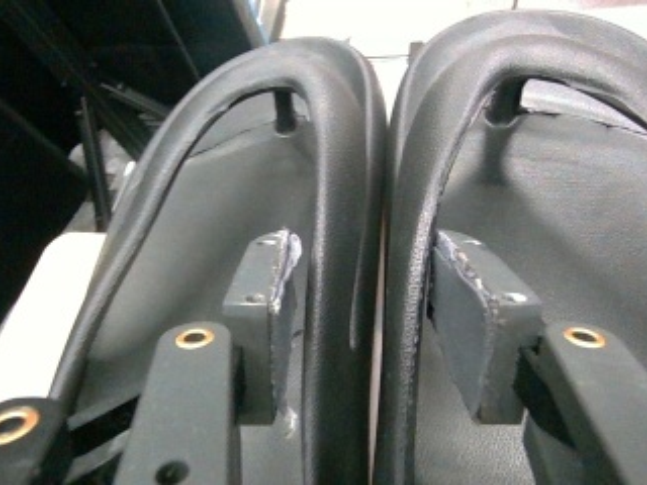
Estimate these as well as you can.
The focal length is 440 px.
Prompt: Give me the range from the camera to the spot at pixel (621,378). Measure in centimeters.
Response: Roughly 6.2 centimeters from the viewpoint.

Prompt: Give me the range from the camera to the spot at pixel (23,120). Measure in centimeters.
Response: Roughly 115.6 centimeters from the viewpoint.

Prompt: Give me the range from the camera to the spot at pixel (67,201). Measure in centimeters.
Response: Roughly 128.1 centimeters from the viewpoint.

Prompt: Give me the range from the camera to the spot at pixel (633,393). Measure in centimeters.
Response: Roughly 6.0 centimeters from the viewpoint.

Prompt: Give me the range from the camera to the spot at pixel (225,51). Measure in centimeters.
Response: Roughly 116.6 centimeters from the viewpoint.

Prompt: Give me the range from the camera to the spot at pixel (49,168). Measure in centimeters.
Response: Roughly 122.2 centimeters from the viewpoint.

